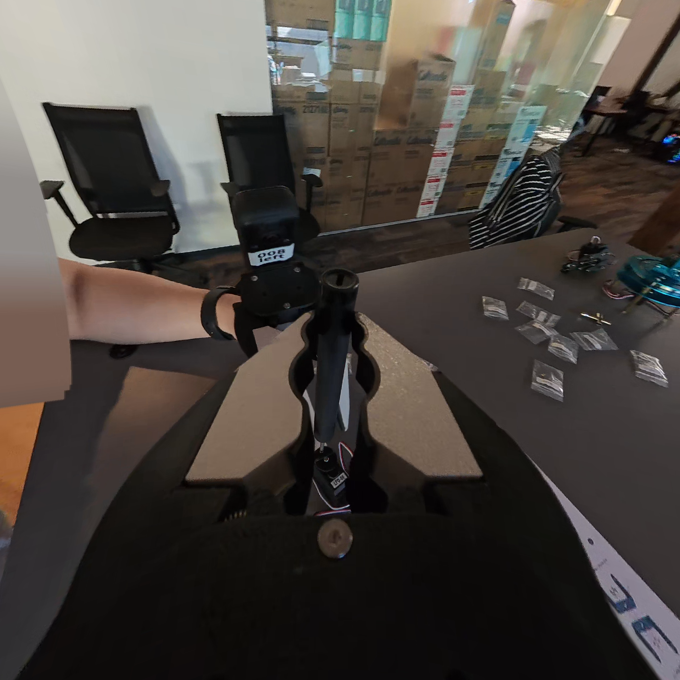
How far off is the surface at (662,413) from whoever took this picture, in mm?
Depth: 385mm.
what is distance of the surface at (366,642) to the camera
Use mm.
Roughly 39mm.
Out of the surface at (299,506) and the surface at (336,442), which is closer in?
The surface at (299,506) is in front.
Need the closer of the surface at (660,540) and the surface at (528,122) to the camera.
The nearer one is the surface at (660,540).
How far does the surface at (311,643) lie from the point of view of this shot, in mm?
That's 39mm.
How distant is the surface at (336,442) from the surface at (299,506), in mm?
74mm
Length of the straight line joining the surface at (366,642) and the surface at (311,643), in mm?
About 8mm apart.
